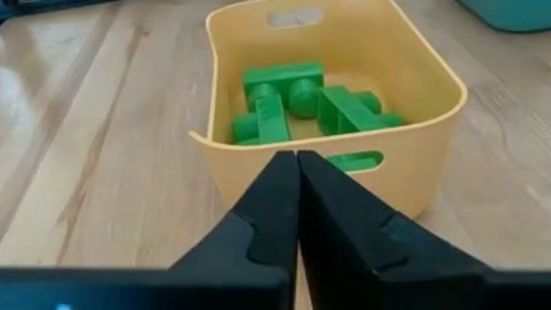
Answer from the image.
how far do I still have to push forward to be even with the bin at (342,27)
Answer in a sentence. The axial distance from the jaws to the bin at (342,27) is 283 millimeters.
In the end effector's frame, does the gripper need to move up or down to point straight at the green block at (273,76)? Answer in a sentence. For pointing at the green block at (273,76), the required vertical shift in the gripper frame is down.
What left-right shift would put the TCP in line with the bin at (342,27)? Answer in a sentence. Centering the tool tip on the bin at (342,27) calls for a sideways translation of 66 millimeters right.
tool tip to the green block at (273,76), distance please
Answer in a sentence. The distance separating the green block at (273,76) from the fingertips is 258 millimeters.
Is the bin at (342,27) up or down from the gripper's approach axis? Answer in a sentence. To aim directly at the bin at (342,27), the end effector must shift, in its own frame, down.
